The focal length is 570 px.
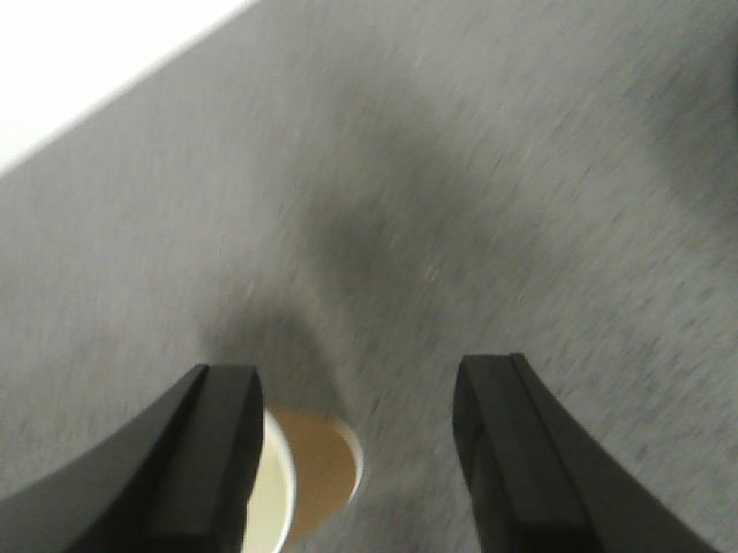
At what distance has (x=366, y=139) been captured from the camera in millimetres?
436

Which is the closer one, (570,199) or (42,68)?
(570,199)

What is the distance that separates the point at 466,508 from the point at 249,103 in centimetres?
35.2

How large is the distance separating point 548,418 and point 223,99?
464mm

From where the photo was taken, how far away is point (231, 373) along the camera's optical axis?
4.11 inches

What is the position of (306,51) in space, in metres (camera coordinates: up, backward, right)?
(0.170, -0.482, -0.040)

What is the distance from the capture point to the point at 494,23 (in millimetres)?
425

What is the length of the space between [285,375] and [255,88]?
24.6 cm

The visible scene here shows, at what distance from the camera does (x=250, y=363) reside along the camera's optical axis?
1.374ft

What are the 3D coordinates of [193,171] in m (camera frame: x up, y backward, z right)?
(0.070, -0.490, -0.138)

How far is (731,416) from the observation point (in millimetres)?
305

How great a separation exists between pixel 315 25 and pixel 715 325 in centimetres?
37.0

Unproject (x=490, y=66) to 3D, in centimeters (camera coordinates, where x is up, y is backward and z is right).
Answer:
(13.6, -41.5, 9.9)

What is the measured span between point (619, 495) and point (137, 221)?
18.96 inches

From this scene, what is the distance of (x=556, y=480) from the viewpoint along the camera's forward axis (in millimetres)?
77

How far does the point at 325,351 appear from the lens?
0.399m

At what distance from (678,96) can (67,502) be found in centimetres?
40.0

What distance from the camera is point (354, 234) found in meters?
0.417

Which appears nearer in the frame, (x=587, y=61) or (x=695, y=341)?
(x=695, y=341)

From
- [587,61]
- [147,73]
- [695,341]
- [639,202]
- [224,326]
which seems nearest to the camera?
[695,341]

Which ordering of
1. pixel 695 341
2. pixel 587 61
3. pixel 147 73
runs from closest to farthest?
pixel 695 341 → pixel 587 61 → pixel 147 73

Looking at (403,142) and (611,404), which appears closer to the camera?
(611,404)

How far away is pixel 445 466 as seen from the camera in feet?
1.144
